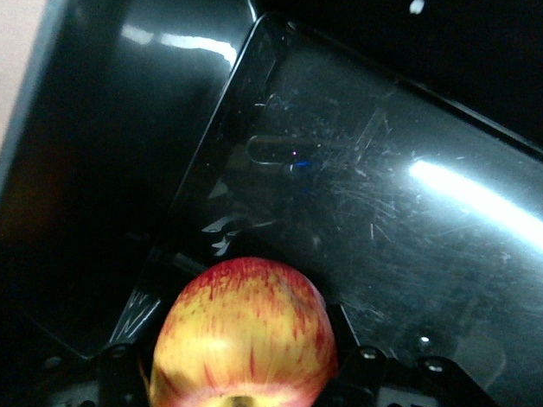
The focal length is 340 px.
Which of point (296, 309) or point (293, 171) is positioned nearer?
point (296, 309)

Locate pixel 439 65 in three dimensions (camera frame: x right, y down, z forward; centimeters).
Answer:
(6.5, -5.3, 12.9)

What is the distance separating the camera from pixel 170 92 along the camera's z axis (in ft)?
0.399

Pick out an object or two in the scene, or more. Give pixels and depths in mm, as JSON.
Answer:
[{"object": "apple", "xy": [244, 333], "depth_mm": 107}]

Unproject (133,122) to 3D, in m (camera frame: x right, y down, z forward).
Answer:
(-0.045, -0.027, 0.110)

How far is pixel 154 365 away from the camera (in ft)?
0.372

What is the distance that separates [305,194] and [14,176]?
0.118m

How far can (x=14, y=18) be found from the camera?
170 mm

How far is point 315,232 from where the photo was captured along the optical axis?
0.554ft

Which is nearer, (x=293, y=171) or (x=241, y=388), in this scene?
(x=241, y=388)

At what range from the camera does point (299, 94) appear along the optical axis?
0.160 metres

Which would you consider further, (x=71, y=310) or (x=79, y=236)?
(x=71, y=310)

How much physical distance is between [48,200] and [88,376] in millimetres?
56

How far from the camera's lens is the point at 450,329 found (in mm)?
168

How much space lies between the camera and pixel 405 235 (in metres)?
0.164

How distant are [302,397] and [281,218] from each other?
8.3 cm

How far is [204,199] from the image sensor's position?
17.3 centimetres
